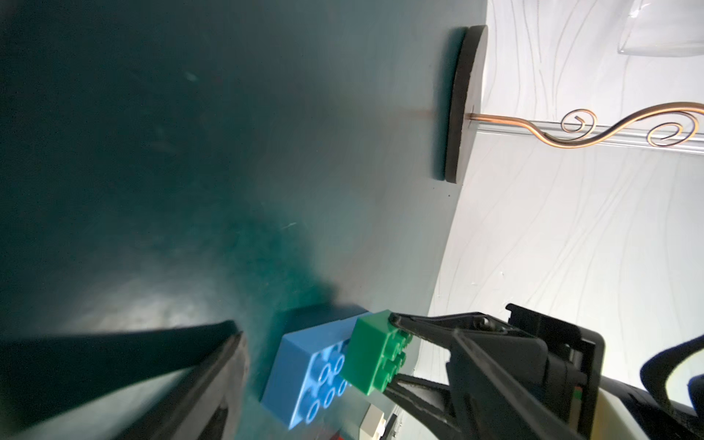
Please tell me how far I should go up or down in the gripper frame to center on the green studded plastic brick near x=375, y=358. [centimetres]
The gripper should go 3.6cm down.
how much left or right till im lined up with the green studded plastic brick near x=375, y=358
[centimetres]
1.4cm right, roughly.
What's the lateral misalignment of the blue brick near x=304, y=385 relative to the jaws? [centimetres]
Probably 2.0cm left.
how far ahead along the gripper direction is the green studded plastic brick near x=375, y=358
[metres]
About 0.023m.
